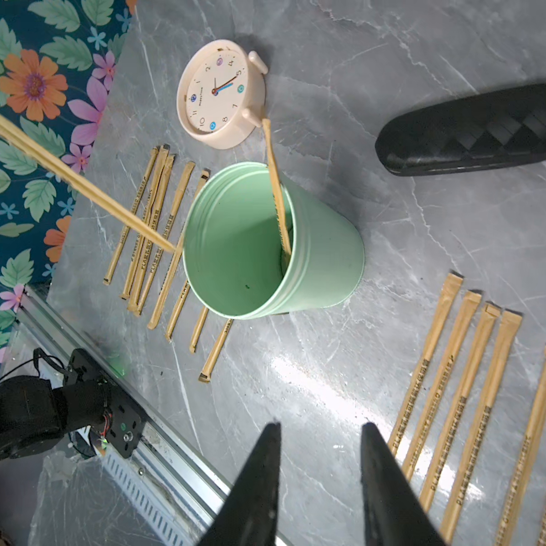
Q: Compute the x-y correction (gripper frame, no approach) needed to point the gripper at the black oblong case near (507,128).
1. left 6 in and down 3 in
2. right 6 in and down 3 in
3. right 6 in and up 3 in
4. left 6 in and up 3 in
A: 3
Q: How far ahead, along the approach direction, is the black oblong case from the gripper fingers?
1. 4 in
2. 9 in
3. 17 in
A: 2
